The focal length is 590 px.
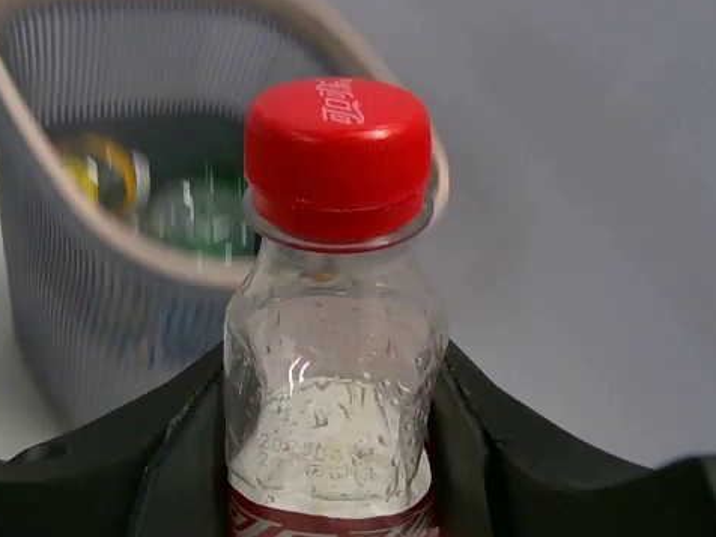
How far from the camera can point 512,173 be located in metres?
0.507

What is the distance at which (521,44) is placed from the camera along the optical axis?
48.1 centimetres

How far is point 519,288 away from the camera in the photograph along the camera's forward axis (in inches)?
20.34

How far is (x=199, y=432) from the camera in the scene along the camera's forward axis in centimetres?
9.8

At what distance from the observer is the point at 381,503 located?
0.099m

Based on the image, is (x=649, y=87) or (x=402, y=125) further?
(x=649, y=87)

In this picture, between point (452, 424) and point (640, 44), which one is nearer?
point (452, 424)

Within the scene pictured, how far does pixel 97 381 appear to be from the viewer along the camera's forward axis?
1.230ft

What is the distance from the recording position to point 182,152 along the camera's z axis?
514mm

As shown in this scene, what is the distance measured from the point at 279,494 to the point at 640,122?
0.408 metres

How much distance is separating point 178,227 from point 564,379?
0.350 m

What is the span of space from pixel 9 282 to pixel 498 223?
1.308ft

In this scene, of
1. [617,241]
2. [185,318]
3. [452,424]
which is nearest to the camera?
[452,424]

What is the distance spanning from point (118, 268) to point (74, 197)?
36 mm

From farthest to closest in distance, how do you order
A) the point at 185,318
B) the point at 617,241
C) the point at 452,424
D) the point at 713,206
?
the point at 617,241 → the point at 713,206 → the point at 185,318 → the point at 452,424

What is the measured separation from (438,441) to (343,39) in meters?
0.396

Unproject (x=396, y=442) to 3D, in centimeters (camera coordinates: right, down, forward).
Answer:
(0.7, 3.0, 10.0)

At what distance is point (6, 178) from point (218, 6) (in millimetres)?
196

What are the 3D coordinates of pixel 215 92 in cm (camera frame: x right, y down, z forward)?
(-11.8, -14.6, 49.3)

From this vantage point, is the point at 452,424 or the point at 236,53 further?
the point at 236,53

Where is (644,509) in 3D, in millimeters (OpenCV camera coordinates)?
(21, 17, 42)

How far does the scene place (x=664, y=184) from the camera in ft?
1.341

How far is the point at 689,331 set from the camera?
40.8 centimetres
